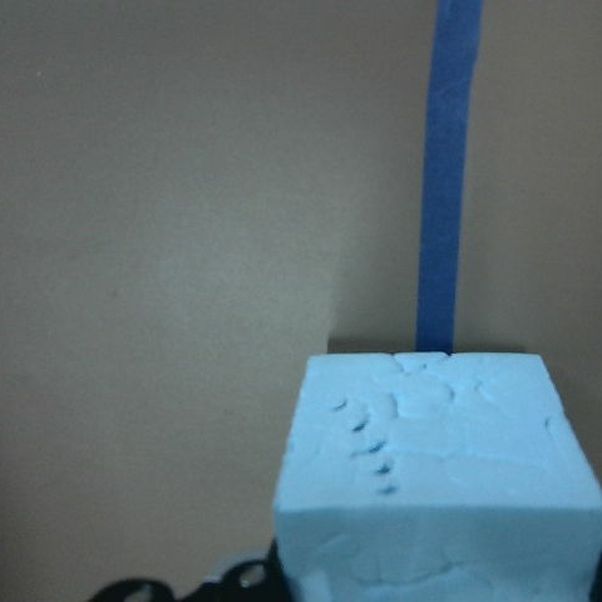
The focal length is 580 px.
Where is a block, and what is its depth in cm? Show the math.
Location: (437, 482)
Edges: (280, 477), (593, 477)
Apparent size = 593 − 280 = 313 px
Physical size ≈ 5.7 cm
Distance = focal length × physical size ÷ apparent size = 580 × 5.7 ÷ 313 = 10.6 cm
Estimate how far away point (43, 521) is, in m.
0.19
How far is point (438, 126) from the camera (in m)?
0.14
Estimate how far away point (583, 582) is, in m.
0.11
